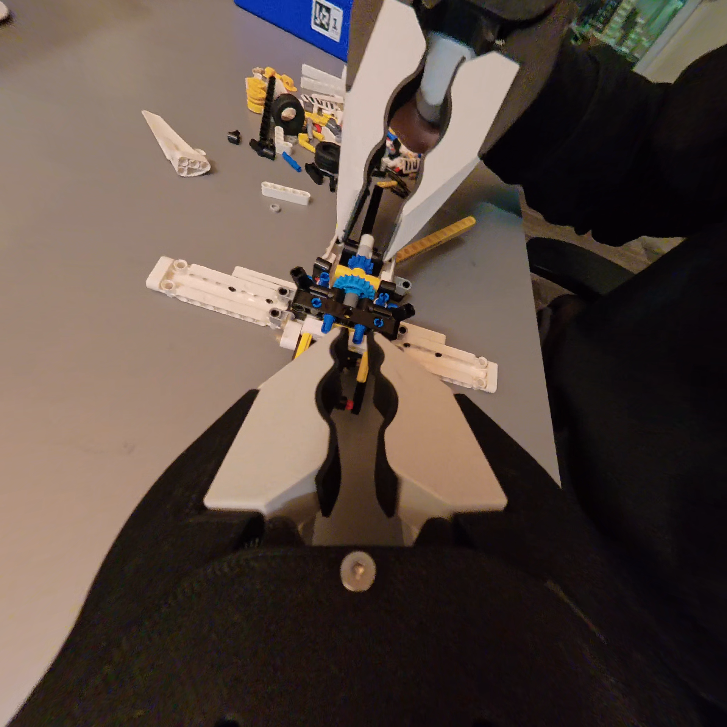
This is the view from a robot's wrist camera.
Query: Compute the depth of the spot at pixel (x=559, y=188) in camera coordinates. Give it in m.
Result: It's 0.287 m away.
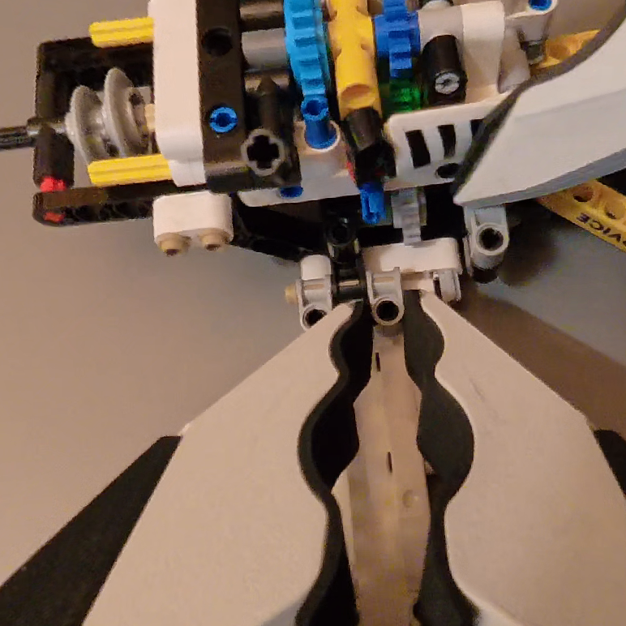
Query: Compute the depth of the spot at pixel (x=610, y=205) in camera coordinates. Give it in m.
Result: It's 0.138 m away.
